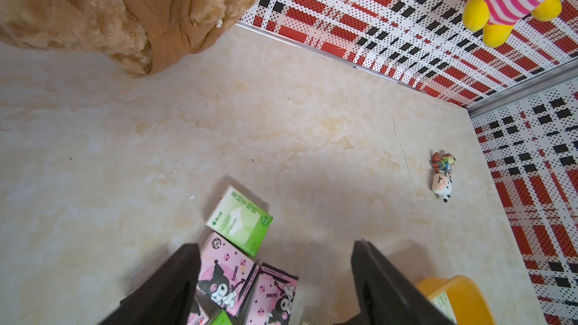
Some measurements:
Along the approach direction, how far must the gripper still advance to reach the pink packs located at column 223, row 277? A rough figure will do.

9 cm

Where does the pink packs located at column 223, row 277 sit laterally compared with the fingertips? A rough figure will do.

6 cm to the left

